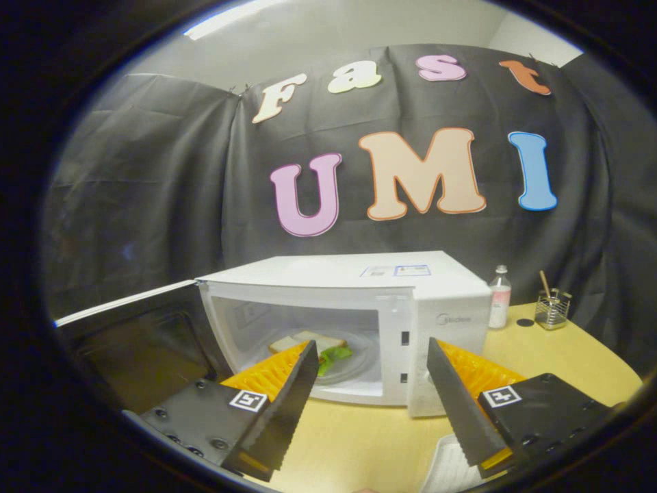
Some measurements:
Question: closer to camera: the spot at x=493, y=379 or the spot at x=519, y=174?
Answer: the spot at x=493, y=379

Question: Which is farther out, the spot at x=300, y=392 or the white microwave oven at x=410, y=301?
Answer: the white microwave oven at x=410, y=301

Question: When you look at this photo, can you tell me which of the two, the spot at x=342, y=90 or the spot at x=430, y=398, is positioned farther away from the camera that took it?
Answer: the spot at x=342, y=90

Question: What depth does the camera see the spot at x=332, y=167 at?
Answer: around 68.4 cm

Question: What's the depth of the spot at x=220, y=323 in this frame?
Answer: around 31.6 cm

